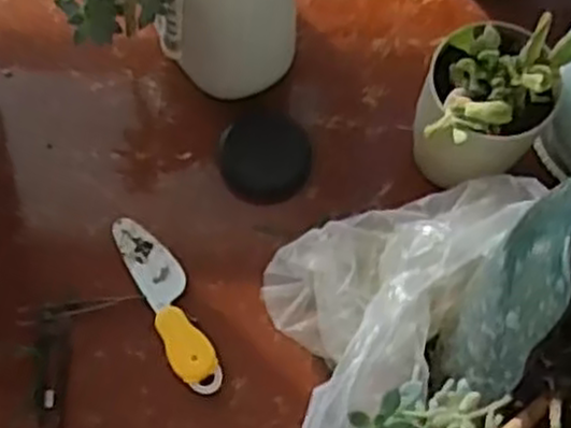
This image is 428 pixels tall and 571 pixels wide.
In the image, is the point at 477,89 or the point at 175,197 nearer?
the point at 477,89

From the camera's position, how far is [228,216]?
565mm

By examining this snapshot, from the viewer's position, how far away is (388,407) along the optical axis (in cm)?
36.1

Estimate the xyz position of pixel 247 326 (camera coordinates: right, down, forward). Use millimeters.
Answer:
(-25, 73, 534)

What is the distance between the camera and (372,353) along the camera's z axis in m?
0.39

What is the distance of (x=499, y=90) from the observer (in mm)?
478

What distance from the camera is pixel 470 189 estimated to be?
0.51 m

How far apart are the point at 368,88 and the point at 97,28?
8.15 inches

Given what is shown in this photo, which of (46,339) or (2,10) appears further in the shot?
(2,10)

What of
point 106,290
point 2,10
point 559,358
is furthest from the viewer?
point 2,10

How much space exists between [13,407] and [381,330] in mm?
255

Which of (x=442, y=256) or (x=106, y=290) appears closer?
(x=442, y=256)

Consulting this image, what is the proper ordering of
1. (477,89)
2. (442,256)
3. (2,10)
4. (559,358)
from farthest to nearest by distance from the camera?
1. (2,10)
2. (477,89)
3. (442,256)
4. (559,358)

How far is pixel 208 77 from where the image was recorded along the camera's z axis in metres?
0.58

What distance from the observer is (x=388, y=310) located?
408mm

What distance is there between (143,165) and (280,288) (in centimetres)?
14.1

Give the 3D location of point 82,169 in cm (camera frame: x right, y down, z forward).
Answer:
(-14.1, -3.1, 57.0)

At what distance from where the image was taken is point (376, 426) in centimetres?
35.2

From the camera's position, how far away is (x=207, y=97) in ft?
1.94

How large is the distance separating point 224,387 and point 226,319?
0.146 feet

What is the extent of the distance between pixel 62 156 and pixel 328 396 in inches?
11.31

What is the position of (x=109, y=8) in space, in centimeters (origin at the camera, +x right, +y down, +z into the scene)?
(-10.3, -12.0, 48.2)
